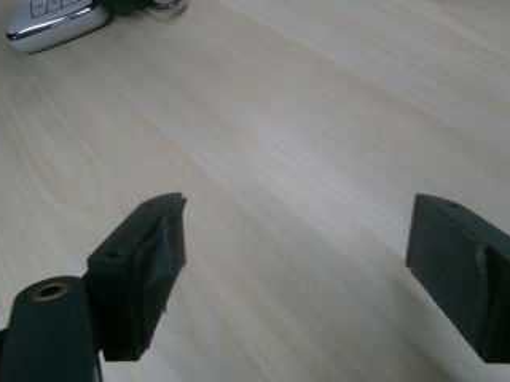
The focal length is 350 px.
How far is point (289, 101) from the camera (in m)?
0.169
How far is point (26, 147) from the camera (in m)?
0.197
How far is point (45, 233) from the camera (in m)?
0.169
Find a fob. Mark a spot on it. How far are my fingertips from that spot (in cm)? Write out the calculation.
Where the fingertips would meet: at (291, 211), depth ≈ 11.2 cm
Fob: at (50, 21), depth ≈ 21.8 cm
Ahead = object depth - fingertip depth = 21.8 - 11.2 = 10.6 cm
Right of the fingertips ≈ -14.4 cm
Down from the fingertips ≈ -11.4 cm
Distance = sqrt(ahead^2 + right^2 + down^2) = sqrt(10.6^2 + (-14.4)^2 + (-11.4)^2) = 21.2 cm
